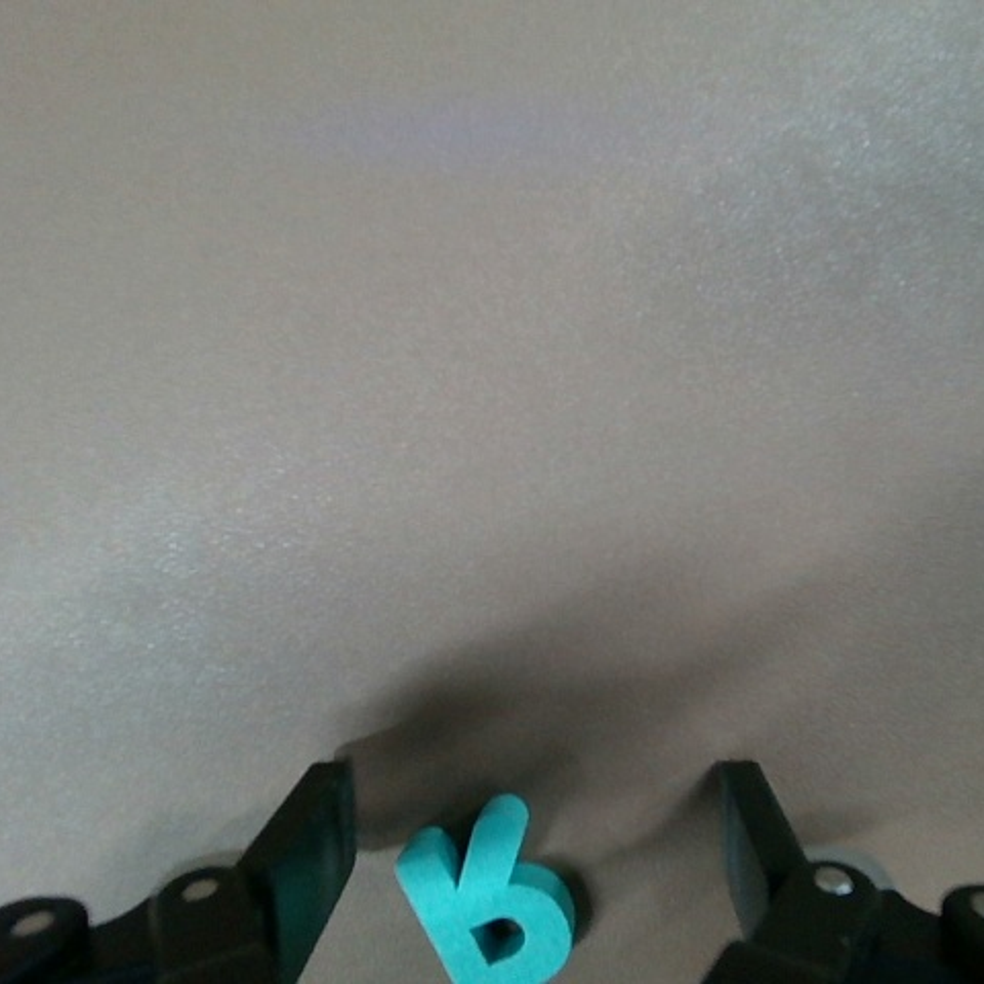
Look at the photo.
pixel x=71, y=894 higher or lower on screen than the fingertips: lower
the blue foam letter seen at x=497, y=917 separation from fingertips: 26 millimeters
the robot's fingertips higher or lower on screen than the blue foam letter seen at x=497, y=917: higher
